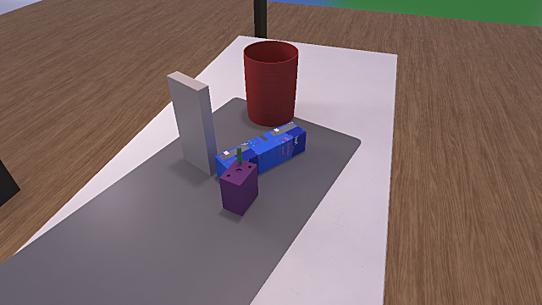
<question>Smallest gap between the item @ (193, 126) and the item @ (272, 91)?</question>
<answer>about 17.5 centimeters</answer>
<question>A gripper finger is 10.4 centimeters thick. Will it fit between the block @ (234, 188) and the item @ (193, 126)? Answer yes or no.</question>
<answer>no</answer>
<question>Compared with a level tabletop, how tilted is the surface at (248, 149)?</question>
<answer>about 0 degrees</answer>
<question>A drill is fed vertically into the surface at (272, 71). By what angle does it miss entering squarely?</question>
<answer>about 90 degrees</answer>
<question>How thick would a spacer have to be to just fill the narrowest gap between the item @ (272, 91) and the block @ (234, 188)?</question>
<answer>about 21.5 centimeters</answer>
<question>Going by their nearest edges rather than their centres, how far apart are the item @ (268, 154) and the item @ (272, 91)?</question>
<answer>about 6.1 centimeters</answer>
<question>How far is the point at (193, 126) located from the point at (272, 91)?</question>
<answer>about 21.7 centimeters</answer>
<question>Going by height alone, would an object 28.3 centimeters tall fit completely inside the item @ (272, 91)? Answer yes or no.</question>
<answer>no</answer>
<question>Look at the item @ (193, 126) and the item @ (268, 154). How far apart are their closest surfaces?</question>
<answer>about 0.9 centimeters</answer>
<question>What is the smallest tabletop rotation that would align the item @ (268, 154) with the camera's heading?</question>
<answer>about 52 degrees</answer>
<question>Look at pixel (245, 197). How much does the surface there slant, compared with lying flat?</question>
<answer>about 90 degrees</answer>
